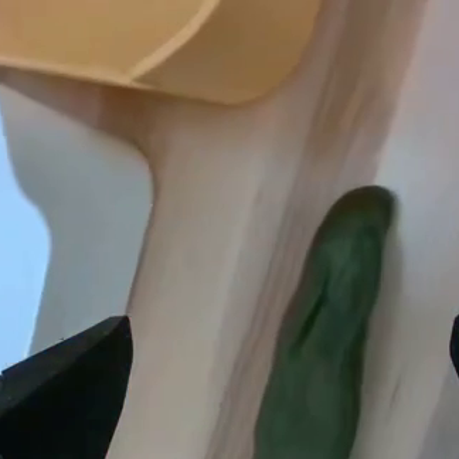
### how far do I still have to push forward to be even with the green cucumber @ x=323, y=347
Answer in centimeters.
That'd be 3.0 centimeters.

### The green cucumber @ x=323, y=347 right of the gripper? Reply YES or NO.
YES

